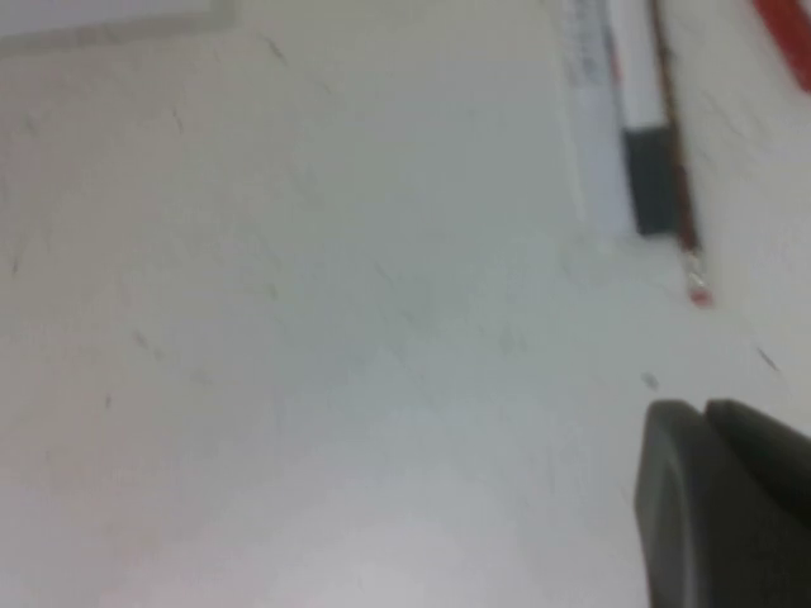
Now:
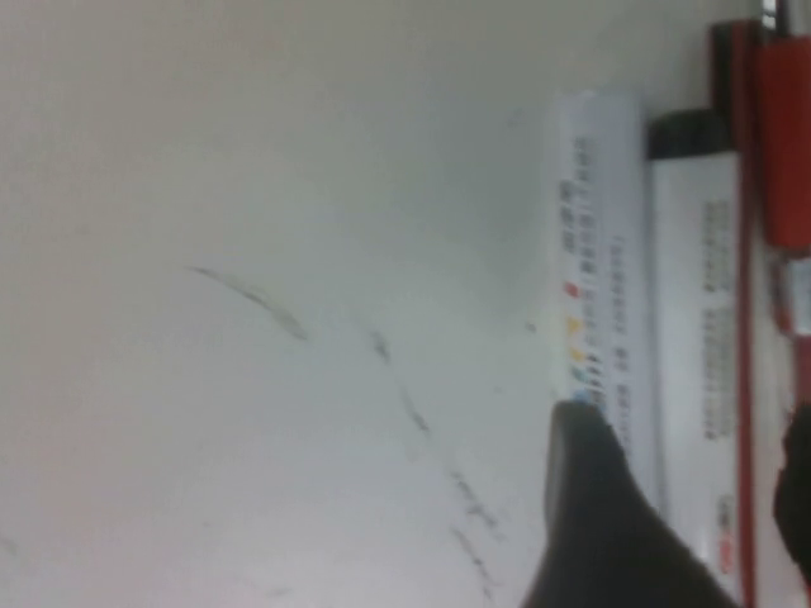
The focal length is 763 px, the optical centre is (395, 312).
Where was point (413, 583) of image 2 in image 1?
[541, 119]
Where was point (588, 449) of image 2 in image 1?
on the gripper
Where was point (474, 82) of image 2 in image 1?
out of view
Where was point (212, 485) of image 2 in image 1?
[419, 64]
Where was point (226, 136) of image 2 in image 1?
out of view
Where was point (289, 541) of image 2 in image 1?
[466, 96]
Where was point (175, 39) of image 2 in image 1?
out of view
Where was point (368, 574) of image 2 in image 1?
[513, 115]
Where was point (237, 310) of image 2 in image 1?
out of view
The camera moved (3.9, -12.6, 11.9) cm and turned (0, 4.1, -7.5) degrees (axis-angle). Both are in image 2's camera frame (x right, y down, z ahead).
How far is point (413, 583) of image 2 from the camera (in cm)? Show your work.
Match in image 1: (541, 119)
Lens distortion: small
Corrected for the turn = (541, 119) rotated by (0, -4.1, 7.5) degrees = (509, 138)
Shift in y = 138 - 583 = -445 px
Pixels from centre = 138 - 312 = -174 px
Depth = (focal length * move down - pixels from centre * move ahead) / shift = (763 * (-12.6) - (-174) * 11.9) / (-445) = (-9613.8 - (-2070.6)) / (-445) = -7543.2 / (-445) = 17.0 cm
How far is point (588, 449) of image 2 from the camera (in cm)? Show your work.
Match in image 1: it moves with the camera, so can't triangulate
Depth: about 9.5 cm
